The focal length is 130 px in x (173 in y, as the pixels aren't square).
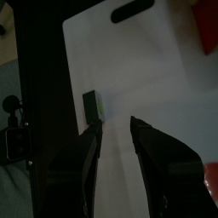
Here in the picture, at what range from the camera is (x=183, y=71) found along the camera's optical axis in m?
0.22

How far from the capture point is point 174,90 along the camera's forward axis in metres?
0.22

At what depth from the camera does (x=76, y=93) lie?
0.26m

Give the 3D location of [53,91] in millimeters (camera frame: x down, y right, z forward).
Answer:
(-27, -112, 266)

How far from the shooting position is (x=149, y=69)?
9.10 inches

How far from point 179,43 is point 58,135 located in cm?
25.0

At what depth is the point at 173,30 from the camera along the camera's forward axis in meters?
0.23

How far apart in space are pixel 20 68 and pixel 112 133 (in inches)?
9.13

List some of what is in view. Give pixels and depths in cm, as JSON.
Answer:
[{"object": "sushi", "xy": [92, 105], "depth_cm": 20.9}, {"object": "white board", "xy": [153, 77], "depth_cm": 22.8}]

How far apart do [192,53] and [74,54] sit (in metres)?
0.21

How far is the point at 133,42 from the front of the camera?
24.3 cm

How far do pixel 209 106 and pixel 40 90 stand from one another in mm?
307

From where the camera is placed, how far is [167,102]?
21.9 cm

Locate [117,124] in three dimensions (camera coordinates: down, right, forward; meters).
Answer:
(0.020, 0.014, 0.232)

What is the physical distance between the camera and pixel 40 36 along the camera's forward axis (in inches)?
11.38

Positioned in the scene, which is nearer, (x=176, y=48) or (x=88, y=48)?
(x=176, y=48)

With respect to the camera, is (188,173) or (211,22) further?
(211,22)

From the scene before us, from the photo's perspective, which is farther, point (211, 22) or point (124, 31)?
point (124, 31)
